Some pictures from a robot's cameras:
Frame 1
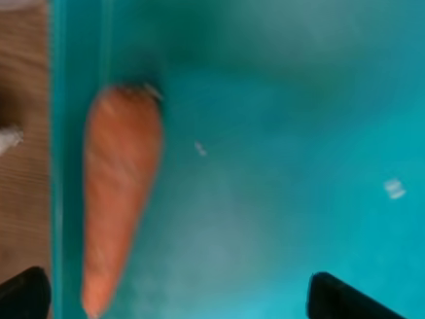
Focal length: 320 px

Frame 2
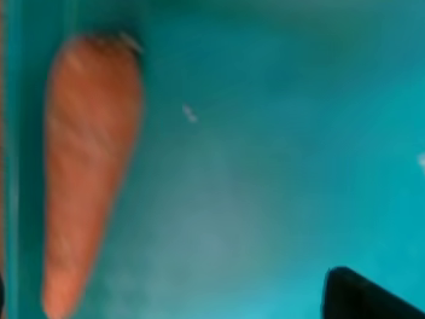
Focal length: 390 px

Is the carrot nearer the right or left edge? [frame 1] left
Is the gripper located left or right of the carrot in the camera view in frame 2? right
